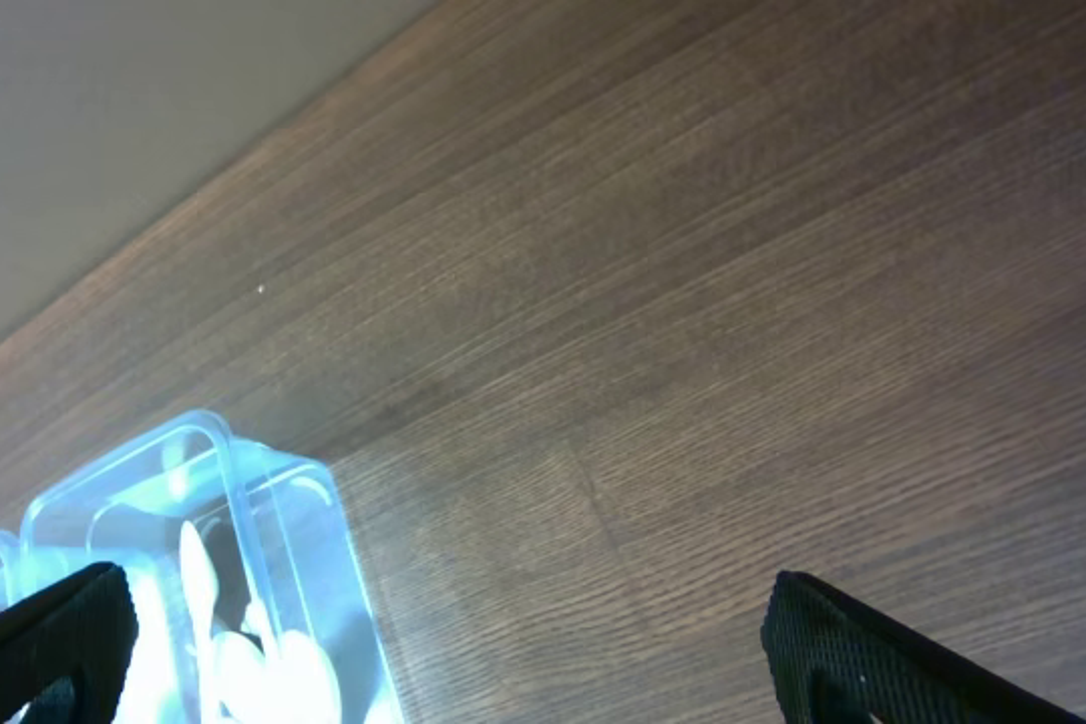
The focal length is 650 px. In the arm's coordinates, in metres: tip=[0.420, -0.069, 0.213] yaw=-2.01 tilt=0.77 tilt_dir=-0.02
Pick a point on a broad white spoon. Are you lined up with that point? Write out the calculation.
Broad white spoon: pixel (198, 572)
Spot straight below the gripper: (630, 557)
Error right in the image ≈ -0.246 m
Error up in the image ≈ -0.013 m
Image right, in the arm's axes = (cos(yaw), sin(yaw)) = (cos(-2.01), sin(-2.01)) = (-0.425, -0.905)
Image up, in the arm's axes = (-sin(yaw), cos(yaw)) = (0.905, -0.425)
Move = error right × image right + error up × image up = -0.246 × (-0.425, -0.905) + (-0.013) × (0.905, -0.425) = (0.093, 0.228) m
New position = tip + move = (0.420, -0.069) + (0.093, 0.228) = (0.513, 0.159) m
Length of the move = √(0.093² + 0.228²) = 0.246 m
Lined up (within 0.02 m)? 0.246 ≥ 0.02, so no
